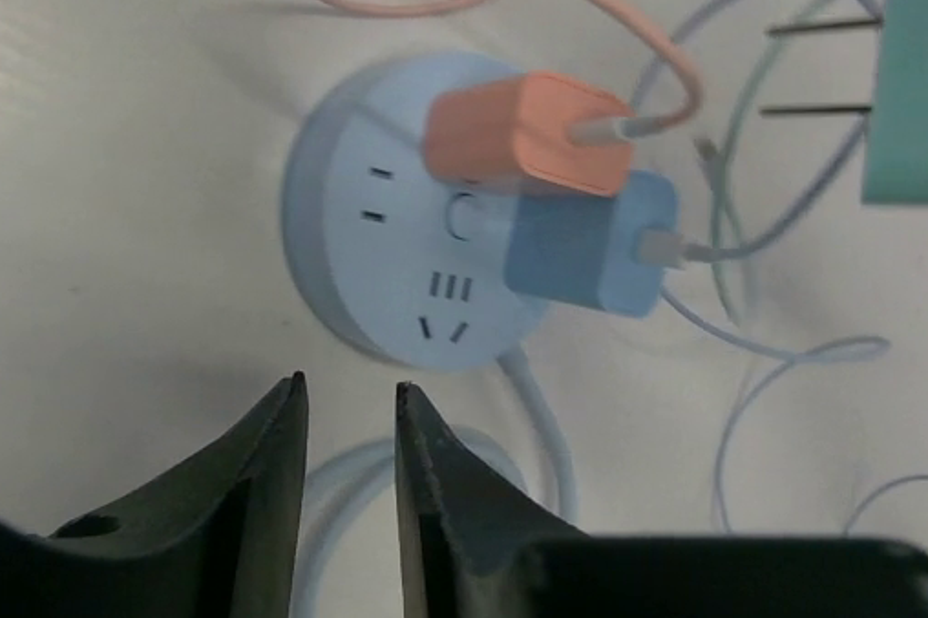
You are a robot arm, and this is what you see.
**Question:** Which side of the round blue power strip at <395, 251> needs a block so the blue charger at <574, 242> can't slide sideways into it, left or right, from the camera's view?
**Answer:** Right.

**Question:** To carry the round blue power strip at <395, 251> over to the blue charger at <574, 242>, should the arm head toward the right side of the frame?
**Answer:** Yes.

